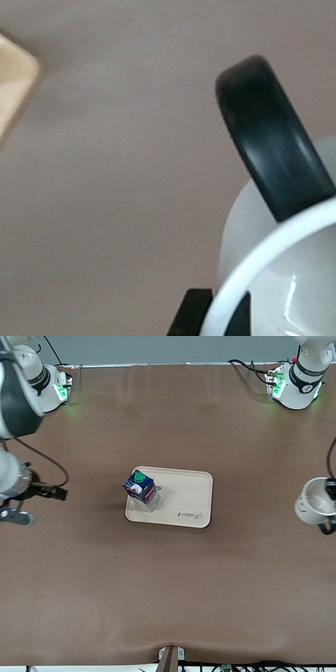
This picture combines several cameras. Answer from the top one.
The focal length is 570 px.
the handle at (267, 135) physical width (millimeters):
15
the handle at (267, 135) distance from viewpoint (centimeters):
12.4
